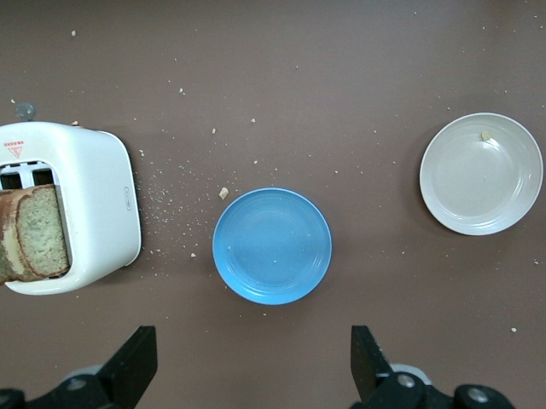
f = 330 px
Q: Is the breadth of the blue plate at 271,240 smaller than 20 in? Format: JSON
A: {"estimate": true}
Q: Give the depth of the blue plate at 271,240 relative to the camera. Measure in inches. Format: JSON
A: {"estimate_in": 22.2}
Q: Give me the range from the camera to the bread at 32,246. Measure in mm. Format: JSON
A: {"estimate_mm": 363}
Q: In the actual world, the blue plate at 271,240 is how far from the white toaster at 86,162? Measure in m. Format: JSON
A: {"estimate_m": 0.299}
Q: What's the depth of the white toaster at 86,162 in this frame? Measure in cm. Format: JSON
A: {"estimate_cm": 42.9}
